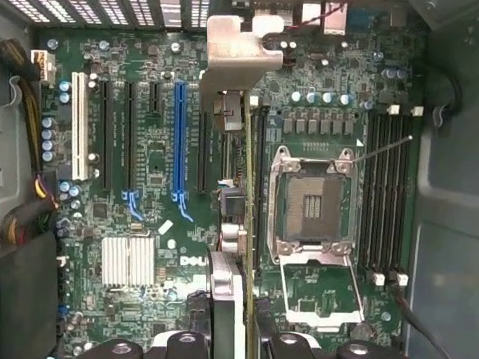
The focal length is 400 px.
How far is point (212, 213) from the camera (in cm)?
33.7
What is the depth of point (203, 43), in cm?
32.4
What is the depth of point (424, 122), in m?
0.336
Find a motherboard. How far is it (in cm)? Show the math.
Location: (150, 176)
Opposite edges: (58, 189), (414, 178)
Span in the image = √((414 − 58)² + (189 − 178)²) = 356 px
Real span ≈ 30.5 cm
Distance from the camera = focal length × real span ÷ span in the image = 400 × 30.5 ÷ 356 = 34.3 cm
